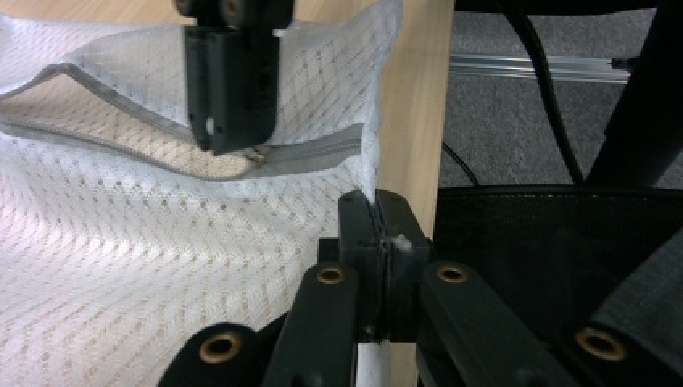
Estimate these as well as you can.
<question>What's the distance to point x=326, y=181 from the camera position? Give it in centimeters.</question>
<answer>11.9 cm</answer>
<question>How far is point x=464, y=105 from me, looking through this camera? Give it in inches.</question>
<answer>36.4 in</answer>
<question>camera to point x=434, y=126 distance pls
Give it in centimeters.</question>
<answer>14.6 cm</answer>
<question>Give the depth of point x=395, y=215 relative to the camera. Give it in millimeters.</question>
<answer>87 mm</answer>
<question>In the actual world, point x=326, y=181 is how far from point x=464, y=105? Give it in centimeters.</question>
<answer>90.2 cm</answer>
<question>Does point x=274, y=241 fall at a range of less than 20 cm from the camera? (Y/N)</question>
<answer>Y</answer>
